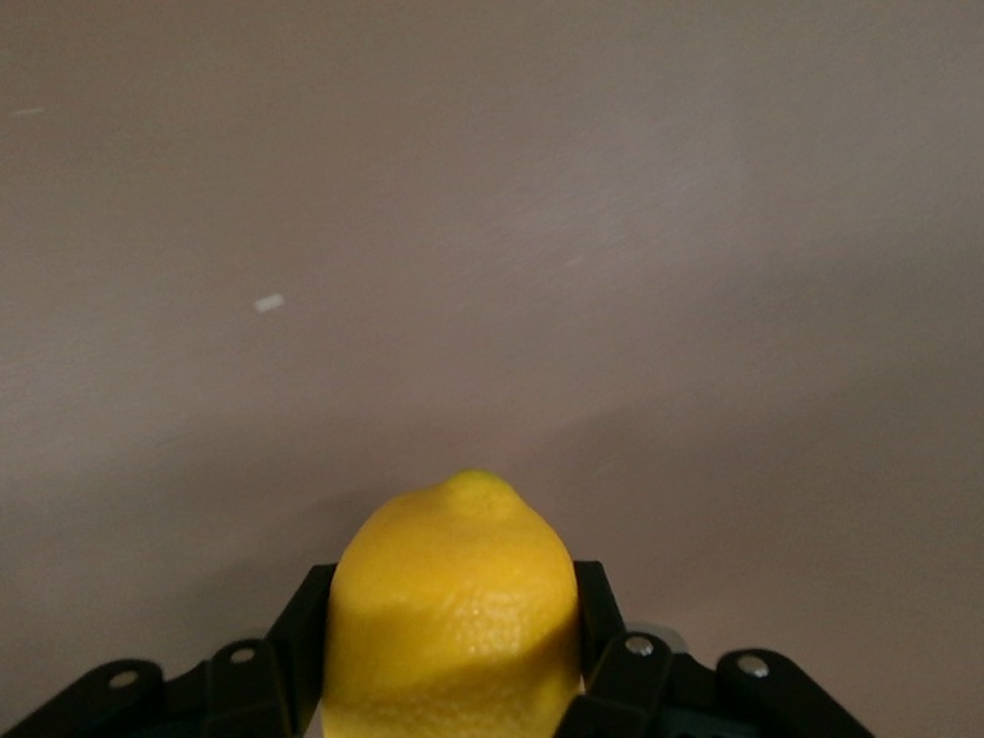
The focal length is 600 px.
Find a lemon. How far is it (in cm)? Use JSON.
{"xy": [452, 644], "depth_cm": 11.7}
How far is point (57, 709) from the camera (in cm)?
9.7
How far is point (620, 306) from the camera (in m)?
0.236
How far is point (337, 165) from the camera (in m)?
0.223
